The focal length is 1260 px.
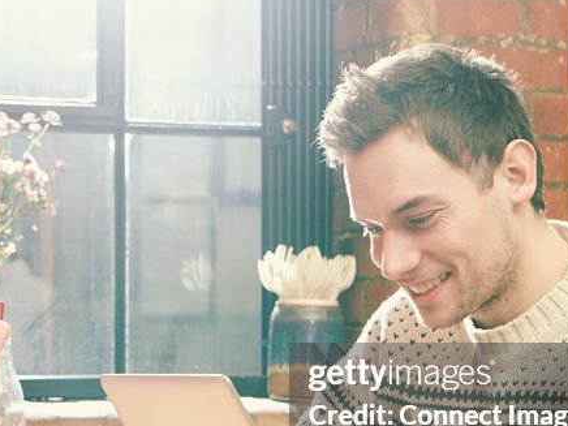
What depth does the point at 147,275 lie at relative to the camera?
2722mm

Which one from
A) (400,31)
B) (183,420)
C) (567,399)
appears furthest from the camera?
(400,31)

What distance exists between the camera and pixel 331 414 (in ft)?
5.89

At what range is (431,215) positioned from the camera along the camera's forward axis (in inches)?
62.0

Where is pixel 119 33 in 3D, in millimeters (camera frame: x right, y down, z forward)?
(-359, -393, 2741)

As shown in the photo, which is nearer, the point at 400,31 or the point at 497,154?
the point at 497,154

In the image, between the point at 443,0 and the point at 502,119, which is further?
the point at 443,0

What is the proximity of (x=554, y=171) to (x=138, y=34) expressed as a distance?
0.94 metres

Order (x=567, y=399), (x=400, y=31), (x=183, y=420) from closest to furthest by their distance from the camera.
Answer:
(x=183, y=420)
(x=567, y=399)
(x=400, y=31)

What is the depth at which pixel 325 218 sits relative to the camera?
2781 mm

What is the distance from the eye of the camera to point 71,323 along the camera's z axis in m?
2.65

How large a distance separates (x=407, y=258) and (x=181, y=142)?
126 cm

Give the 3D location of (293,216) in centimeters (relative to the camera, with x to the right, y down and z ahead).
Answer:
(2, 1, 277)

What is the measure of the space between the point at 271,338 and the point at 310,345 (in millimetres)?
93

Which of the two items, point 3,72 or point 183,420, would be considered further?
point 3,72

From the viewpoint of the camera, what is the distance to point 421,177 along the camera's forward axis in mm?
1569

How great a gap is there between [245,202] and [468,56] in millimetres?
1165

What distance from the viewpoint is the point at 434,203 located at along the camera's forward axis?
5.15 feet

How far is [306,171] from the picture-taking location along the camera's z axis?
2774 millimetres

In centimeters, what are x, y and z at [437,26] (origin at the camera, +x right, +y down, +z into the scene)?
(31, -38, 262)

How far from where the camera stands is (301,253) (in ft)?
8.74

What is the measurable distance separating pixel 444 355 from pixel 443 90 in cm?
39

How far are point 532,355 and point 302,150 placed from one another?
1222 mm
